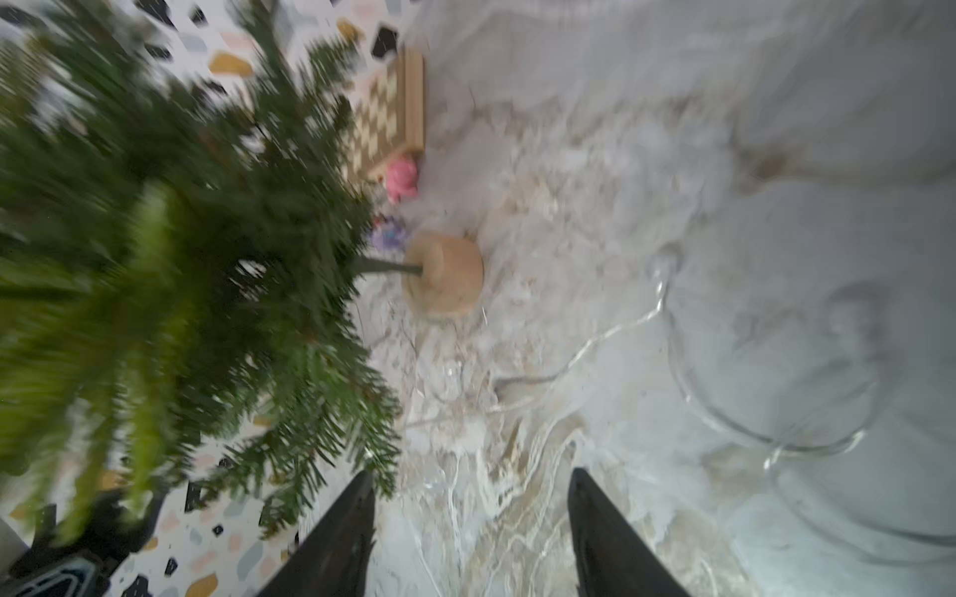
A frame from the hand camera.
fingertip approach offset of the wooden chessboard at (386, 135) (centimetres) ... 40.3
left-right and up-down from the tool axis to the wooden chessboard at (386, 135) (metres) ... 0.111 left and 0.069 up
